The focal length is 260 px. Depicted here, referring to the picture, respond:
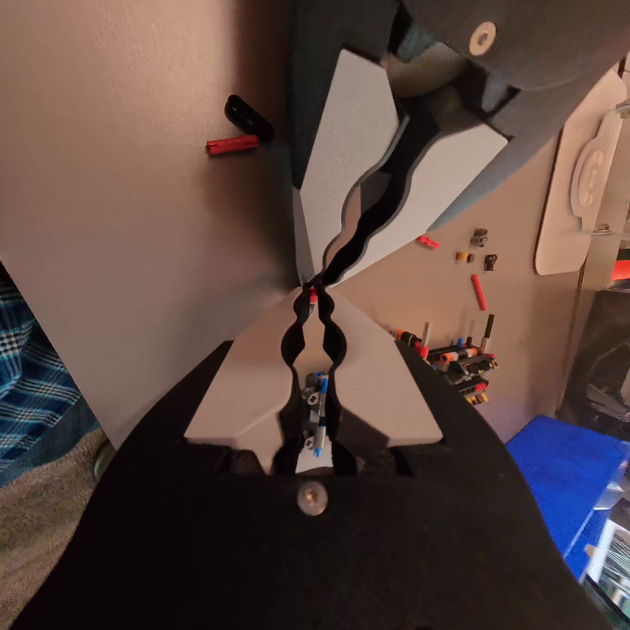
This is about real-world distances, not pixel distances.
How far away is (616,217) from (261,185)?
0.606 meters

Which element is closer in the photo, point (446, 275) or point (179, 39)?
point (179, 39)

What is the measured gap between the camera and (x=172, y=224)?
119mm

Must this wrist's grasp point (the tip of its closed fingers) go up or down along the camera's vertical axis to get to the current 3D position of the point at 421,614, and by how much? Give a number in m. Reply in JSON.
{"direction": "down", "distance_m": 0.057}

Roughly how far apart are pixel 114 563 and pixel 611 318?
67.8 centimetres

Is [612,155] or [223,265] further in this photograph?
[612,155]

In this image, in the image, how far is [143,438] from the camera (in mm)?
63

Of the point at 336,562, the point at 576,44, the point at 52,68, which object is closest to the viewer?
the point at 336,562

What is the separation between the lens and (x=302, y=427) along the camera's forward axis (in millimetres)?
177

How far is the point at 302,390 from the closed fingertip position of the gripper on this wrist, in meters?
0.067

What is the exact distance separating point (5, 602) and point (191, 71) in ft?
4.575

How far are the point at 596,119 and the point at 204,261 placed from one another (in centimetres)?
46.6

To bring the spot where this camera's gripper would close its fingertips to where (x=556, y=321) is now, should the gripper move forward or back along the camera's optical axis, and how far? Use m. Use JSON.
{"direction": "forward", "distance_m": 0.244}

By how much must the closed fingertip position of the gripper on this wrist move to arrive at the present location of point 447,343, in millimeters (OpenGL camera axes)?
(127, -43, -104)

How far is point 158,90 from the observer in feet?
0.348

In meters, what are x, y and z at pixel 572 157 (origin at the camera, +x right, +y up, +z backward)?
(0.291, 0.178, -0.299)

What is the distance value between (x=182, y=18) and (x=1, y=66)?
0.064m

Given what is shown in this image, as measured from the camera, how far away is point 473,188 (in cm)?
10.4

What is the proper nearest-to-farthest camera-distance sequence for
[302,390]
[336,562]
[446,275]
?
[336,562] → [302,390] → [446,275]

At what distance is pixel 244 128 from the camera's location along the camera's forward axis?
124 mm

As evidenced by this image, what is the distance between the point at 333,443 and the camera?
0.202m

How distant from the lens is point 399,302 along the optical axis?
0.685 ft

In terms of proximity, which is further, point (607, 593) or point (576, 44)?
point (607, 593)

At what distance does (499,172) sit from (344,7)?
7.4 centimetres

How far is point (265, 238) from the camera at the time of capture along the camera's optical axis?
142 millimetres

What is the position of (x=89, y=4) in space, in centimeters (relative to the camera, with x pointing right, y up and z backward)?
(-7.8, 10.7, -9.1)

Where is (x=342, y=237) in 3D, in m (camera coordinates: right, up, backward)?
(0.017, 0.049, -0.168)
